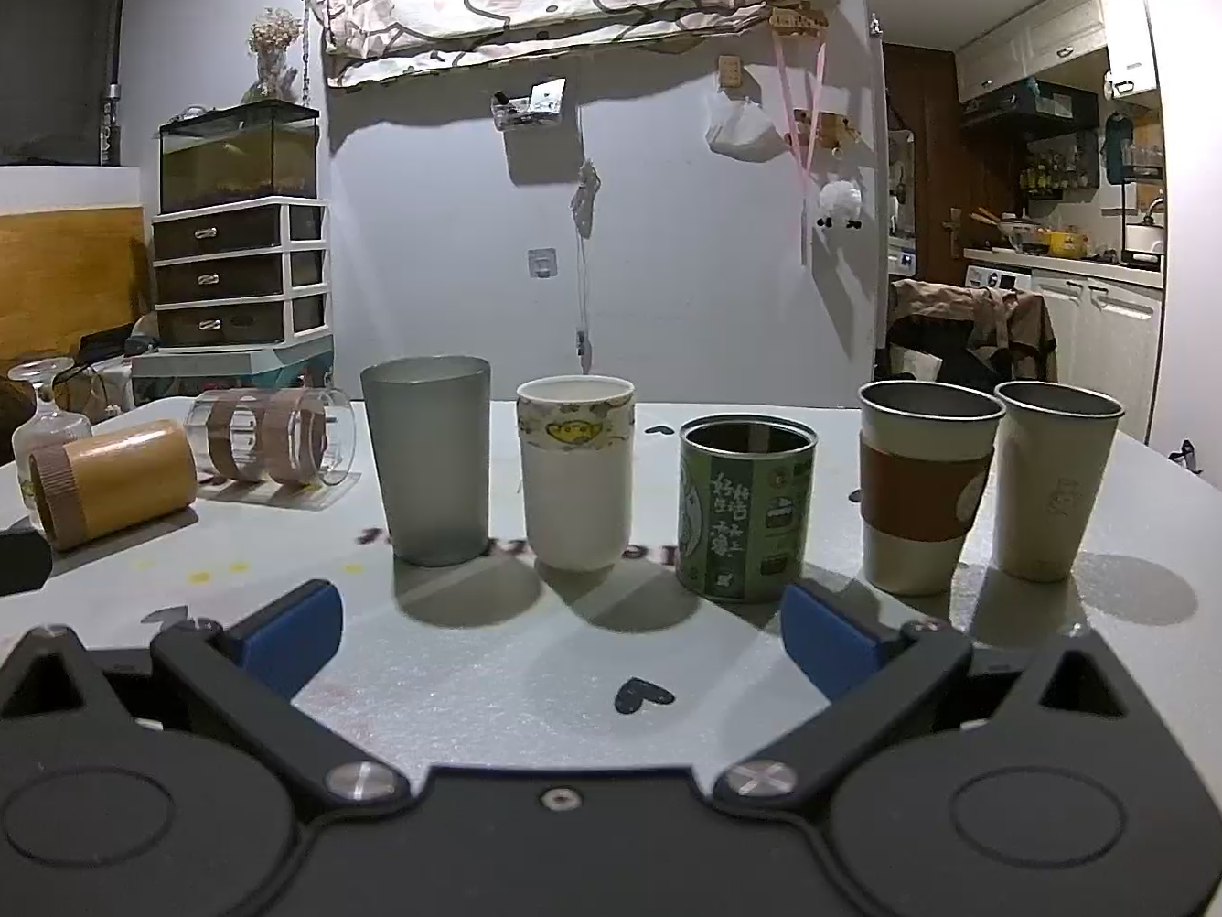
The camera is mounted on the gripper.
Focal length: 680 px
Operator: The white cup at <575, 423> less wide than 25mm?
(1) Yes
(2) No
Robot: 2
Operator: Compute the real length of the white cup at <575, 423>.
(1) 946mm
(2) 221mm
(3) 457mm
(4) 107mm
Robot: 4
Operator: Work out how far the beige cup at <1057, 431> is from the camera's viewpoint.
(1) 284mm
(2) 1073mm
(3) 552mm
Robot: 1
